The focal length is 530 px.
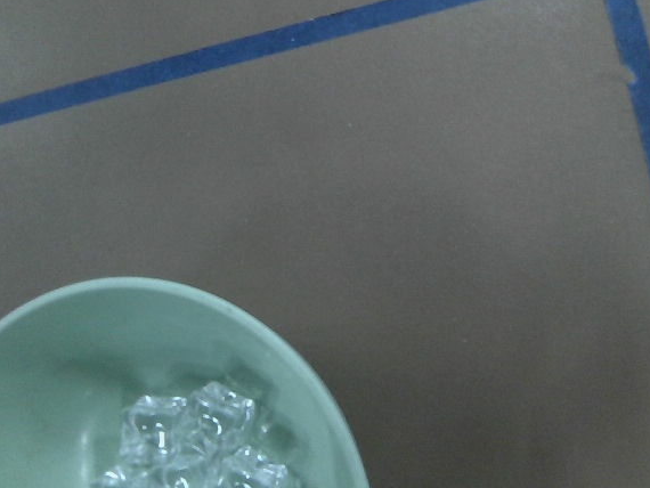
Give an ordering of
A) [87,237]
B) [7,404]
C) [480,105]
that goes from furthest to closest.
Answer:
[87,237] → [480,105] → [7,404]

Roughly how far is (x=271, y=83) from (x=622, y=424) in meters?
0.170

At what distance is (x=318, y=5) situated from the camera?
0.670 ft

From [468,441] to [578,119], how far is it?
11.6cm

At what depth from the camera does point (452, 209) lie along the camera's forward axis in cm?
18.5

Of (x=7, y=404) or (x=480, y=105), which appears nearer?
(x=7, y=404)

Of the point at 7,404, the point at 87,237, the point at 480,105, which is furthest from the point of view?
the point at 87,237

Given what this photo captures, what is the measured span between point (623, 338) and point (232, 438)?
0.137 metres

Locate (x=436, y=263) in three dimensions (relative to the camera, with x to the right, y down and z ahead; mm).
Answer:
(39, 7, 184)

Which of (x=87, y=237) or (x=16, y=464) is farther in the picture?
(x=87, y=237)

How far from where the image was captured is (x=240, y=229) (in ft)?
0.656

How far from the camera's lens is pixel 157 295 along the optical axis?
0.496ft

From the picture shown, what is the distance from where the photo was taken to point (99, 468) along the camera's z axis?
191mm

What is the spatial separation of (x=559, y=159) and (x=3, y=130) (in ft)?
0.732

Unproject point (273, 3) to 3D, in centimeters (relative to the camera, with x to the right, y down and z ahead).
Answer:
(-2.0, -9.4, 20.8)

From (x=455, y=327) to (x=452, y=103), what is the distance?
80mm

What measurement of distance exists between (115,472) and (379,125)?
0.159m

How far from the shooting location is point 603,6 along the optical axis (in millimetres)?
183

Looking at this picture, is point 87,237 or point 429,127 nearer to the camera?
point 429,127

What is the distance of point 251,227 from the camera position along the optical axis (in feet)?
0.653

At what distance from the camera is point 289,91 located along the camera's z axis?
20.3 centimetres

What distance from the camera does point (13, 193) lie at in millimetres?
222

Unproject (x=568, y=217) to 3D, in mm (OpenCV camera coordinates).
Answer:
(82, -9, 177)
